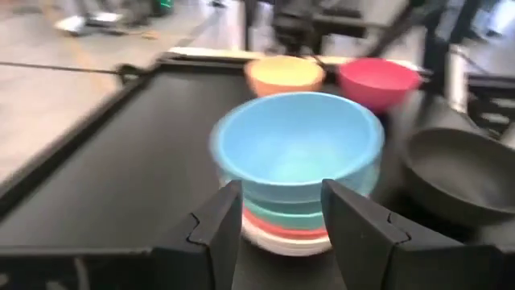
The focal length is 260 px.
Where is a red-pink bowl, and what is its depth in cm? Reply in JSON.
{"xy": [394, 81], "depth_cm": 54.8}
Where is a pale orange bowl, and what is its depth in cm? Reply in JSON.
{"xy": [282, 73], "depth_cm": 55.2}
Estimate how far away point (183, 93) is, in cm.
60.6
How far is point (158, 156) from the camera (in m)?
0.43
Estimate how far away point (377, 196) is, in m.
0.36
